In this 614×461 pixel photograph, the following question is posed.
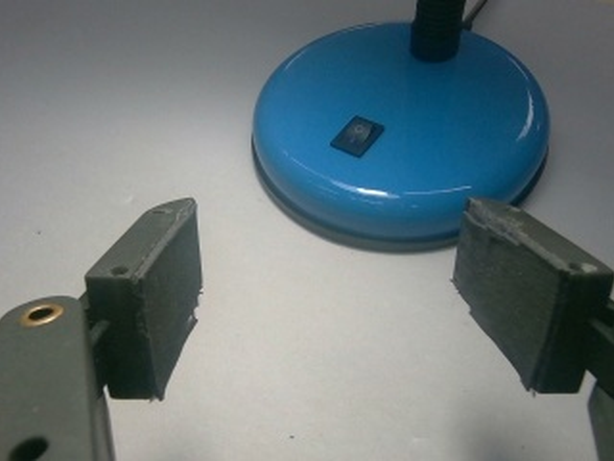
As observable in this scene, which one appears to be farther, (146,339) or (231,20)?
(231,20)

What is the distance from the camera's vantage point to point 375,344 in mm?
156

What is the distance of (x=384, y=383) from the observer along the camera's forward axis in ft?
0.486

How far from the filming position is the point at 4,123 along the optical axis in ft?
0.830

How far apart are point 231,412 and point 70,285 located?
0.095 meters

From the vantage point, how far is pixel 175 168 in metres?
0.217

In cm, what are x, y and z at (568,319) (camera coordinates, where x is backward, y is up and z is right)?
(-7.2, -1.5, 4.5)

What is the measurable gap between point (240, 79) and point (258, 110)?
6.3 cm

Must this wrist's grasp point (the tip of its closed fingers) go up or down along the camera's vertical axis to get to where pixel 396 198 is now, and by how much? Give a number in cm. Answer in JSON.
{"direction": "up", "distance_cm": 1.9}

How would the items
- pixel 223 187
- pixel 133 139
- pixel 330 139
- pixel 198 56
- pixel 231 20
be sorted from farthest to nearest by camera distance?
pixel 231 20
pixel 198 56
pixel 133 139
pixel 223 187
pixel 330 139

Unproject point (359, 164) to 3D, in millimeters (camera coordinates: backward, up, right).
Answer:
(-174, 28, 22)

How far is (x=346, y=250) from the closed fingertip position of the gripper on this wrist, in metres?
0.068

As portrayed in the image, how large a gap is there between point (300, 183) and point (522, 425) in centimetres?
11.9

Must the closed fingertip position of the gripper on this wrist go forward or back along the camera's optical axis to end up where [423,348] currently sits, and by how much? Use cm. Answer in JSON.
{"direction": "forward", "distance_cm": 4.1}

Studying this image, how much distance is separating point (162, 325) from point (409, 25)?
214mm

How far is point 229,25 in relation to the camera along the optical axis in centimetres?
28.7

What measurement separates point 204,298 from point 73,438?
12.9cm

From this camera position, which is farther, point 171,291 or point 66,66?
point 66,66

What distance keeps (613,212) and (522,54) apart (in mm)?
112

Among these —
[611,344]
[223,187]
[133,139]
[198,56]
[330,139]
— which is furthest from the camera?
[198,56]

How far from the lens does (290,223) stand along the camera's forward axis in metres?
0.190

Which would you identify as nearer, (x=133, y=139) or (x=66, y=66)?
(x=133, y=139)

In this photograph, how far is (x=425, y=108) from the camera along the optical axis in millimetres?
189

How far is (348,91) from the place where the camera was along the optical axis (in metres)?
0.199

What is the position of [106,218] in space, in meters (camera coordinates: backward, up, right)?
(-0.203, 0.006, -0.099)

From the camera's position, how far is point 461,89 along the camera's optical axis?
0.637 feet

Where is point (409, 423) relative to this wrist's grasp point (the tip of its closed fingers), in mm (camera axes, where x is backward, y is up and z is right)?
(-28, -58, 28)
